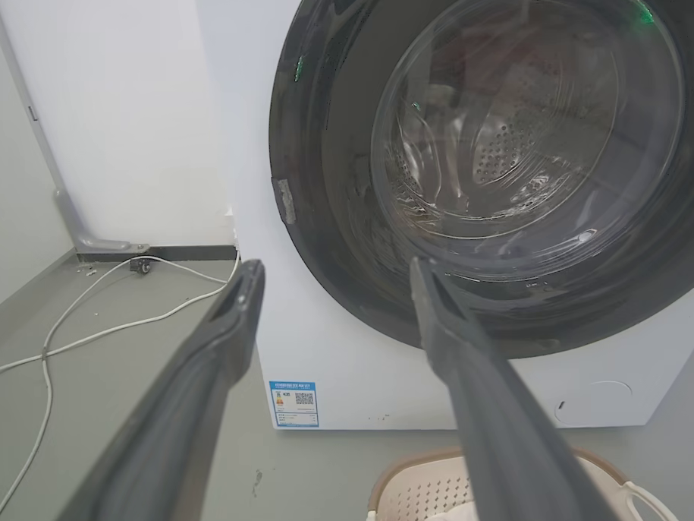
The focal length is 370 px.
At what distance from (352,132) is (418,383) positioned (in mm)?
378

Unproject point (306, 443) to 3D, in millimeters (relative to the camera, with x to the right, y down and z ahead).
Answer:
(-70, 311, 642)

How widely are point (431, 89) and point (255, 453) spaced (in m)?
0.610

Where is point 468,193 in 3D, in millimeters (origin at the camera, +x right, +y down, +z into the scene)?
(144, -81, 440)

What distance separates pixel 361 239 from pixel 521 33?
0.253 meters

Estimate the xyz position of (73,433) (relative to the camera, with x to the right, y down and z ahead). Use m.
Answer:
(-0.503, 0.319, 0.677)

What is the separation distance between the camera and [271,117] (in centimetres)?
33.7

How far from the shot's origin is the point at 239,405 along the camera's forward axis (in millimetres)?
714

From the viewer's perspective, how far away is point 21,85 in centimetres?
88.4

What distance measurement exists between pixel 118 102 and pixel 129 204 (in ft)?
0.983

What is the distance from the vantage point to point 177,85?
894mm

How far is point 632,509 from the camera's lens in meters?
0.399

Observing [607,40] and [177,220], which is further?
[177,220]

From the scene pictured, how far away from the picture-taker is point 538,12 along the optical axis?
1.058 feet

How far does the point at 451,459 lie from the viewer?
456 mm

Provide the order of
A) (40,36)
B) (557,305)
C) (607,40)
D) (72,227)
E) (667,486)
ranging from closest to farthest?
1. (607,40)
2. (557,305)
3. (667,486)
4. (40,36)
5. (72,227)

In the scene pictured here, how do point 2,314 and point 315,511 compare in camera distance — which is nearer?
point 315,511

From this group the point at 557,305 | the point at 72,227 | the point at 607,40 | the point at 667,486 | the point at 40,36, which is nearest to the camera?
the point at 607,40

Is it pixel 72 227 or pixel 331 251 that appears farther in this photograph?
pixel 72 227

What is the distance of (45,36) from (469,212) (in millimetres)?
1056

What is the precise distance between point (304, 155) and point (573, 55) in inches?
11.05

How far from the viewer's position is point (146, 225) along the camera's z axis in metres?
1.130

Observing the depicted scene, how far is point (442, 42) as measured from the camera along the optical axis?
0.339 metres
